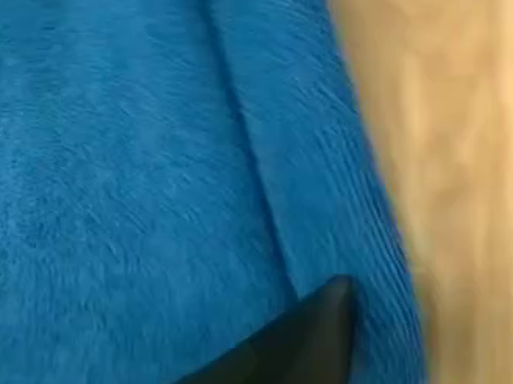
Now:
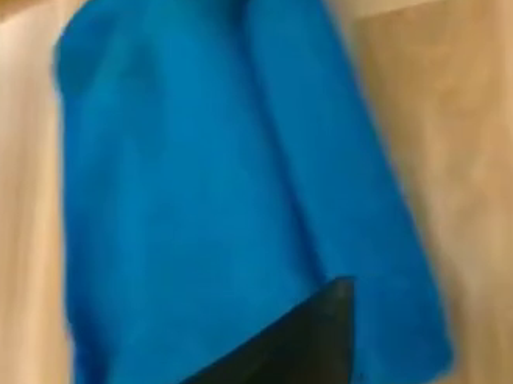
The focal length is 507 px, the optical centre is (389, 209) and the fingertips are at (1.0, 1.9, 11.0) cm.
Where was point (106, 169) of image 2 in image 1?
out of view
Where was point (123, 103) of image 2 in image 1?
[7, 9]
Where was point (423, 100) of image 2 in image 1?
[406, 56]
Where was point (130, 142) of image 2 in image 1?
[14, 66]
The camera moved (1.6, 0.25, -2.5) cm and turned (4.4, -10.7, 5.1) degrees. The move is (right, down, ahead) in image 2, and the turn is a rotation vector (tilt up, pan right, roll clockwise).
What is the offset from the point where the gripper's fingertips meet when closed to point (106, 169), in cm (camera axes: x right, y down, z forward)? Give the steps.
Match in image 1: out of view, so can't triangulate
Depth by eye ≈ 17.8 cm
Right of the camera = (x − centre x) × depth ÷ focal length = (106 − 389) × 17.8 ÷ 507 = -9.9 cm
Down from the camera = (y − centre y) × depth ÷ focal length = (169 − 209) × 17.8 ÷ 507 = -1.4 cm
From the fingertips = (right, down, depth) − fingertips = (-9.9, -1.4, 17.8) − (1.0, 1.9, 11.0) = (-10.9, -3.3, 6.8) cm
Would the fingertips close on that exact spot? no
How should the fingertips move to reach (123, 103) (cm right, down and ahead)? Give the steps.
Match in image 1: (7, 9)
Lens distortion: small, but the parallax is too slight for a reliable depth
Depth by eye ≈ 17.8 cm
Right of the camera = (x − centre x) × depth ÷ focal length = (123 − 389) × 17.8 ÷ 507 = -9.3 cm
Down from the camera = (y − centre y) × depth ÷ focal length = (103 − 209) × 17.8 ÷ 507 = -3.7 cm
From the fingertips = (right, down, depth) − fingertips = (-9.3, -3.7, 17.8) − (1.0, 1.9, 11.0) = (-10.3, -5.6, 6.8) cm
Would the fingertips close on that exact spot? no
